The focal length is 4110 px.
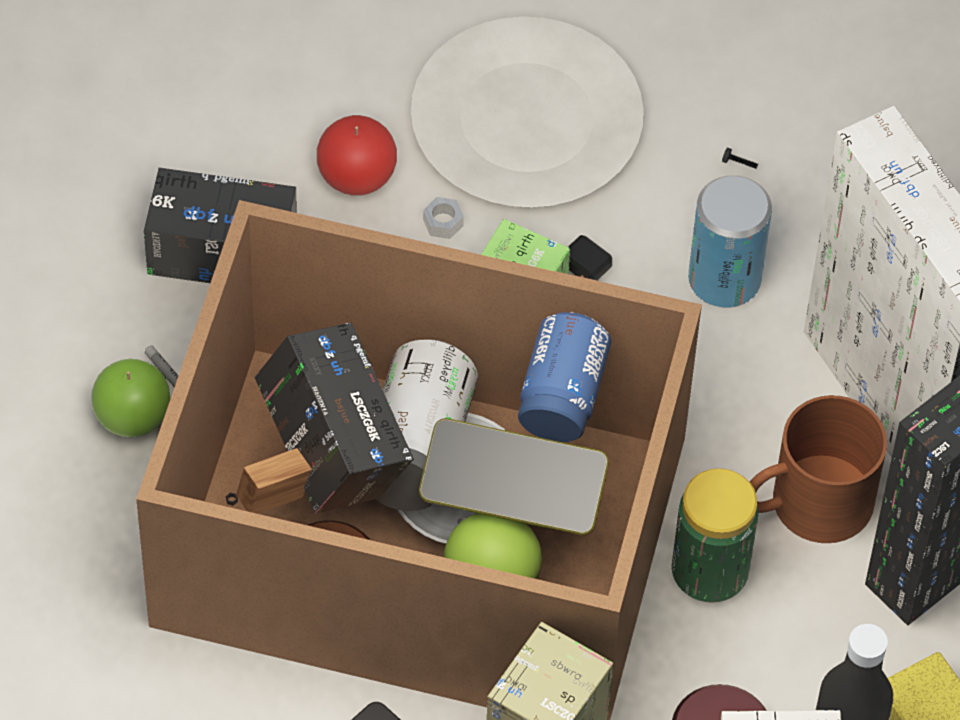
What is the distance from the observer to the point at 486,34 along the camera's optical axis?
381.8cm

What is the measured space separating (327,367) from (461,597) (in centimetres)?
22.8

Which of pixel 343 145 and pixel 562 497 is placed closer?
pixel 562 497

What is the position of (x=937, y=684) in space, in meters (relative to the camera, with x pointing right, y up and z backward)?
(0.383, -0.272, -3.444)

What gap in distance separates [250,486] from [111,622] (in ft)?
0.696

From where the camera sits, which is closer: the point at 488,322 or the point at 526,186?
the point at 488,322

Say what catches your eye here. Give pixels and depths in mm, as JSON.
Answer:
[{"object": "jar", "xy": [563, 376], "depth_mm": 3388}, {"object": "plate", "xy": [527, 111], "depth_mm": 3784}]

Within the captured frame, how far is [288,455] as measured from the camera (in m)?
3.396

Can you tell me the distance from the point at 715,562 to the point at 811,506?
109 mm

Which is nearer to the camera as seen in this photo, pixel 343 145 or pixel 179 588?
pixel 179 588

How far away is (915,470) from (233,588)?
57.0 centimetres

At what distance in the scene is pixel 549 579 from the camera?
3529 millimetres

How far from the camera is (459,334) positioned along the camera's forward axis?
11.596 ft

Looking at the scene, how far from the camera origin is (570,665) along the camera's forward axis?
328.1cm

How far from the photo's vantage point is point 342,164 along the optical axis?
368.6 centimetres

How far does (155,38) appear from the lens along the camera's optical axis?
3.823 metres

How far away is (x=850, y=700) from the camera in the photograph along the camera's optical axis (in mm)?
3294

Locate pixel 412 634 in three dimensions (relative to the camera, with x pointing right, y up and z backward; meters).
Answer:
(-0.056, -0.226, -3.389)
